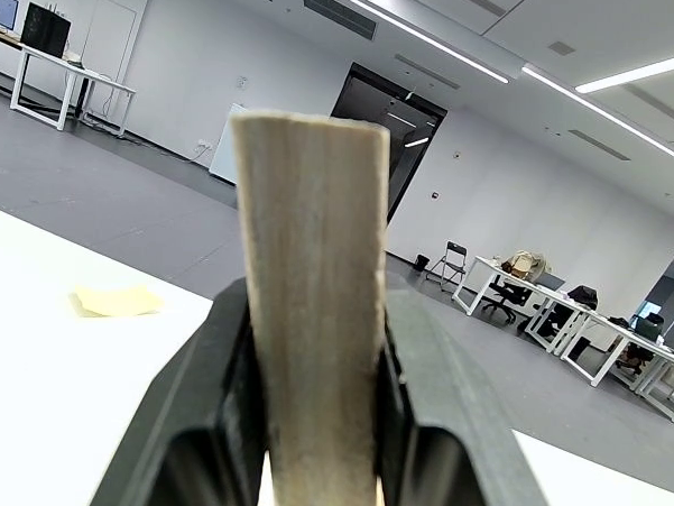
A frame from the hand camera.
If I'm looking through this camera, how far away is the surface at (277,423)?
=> 68 millimetres
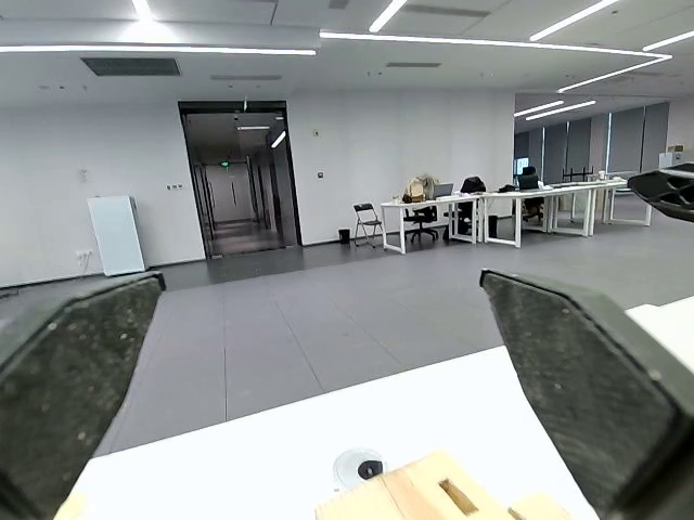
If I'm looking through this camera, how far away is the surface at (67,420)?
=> 58 millimetres
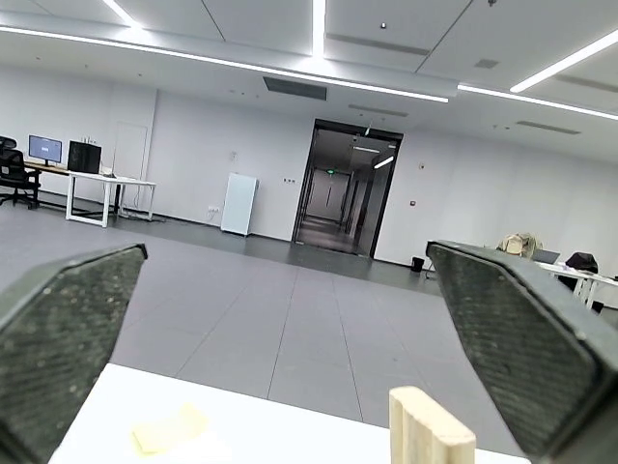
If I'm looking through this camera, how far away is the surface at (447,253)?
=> 85 millimetres
